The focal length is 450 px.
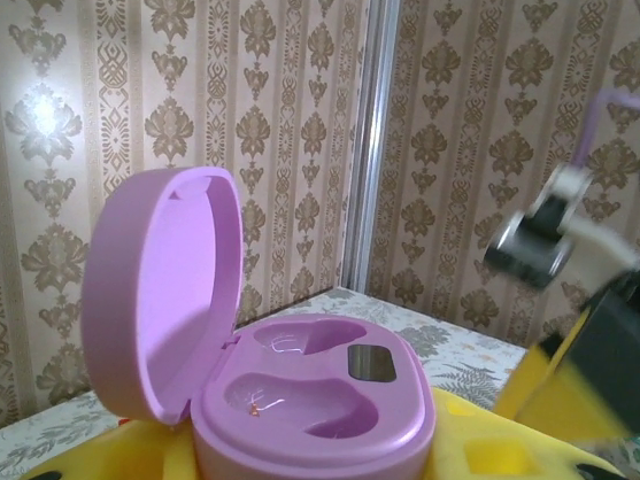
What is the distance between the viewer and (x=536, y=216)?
251mm

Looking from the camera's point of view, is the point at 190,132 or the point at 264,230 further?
the point at 264,230

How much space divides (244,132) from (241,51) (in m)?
0.106

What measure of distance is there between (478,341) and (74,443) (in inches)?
22.61

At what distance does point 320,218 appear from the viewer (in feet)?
2.715

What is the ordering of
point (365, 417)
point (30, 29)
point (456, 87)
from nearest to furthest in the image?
point (365, 417), point (30, 29), point (456, 87)

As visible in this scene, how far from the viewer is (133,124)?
0.499m

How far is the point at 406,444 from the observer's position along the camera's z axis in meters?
0.062

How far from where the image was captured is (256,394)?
7.5 centimetres

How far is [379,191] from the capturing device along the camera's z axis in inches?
34.75

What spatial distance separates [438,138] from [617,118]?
0.864 ft

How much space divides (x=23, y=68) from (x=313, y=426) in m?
0.466

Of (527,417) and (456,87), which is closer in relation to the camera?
(527,417)

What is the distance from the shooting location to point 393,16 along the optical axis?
804mm

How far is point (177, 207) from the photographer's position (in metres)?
0.086

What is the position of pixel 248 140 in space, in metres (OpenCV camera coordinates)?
(-0.103, -0.142, 0.645)

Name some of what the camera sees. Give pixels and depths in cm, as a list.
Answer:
- case (310,420): 7.1 cm

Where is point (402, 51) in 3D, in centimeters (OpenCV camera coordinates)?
(14.8, -33.8, 81.2)
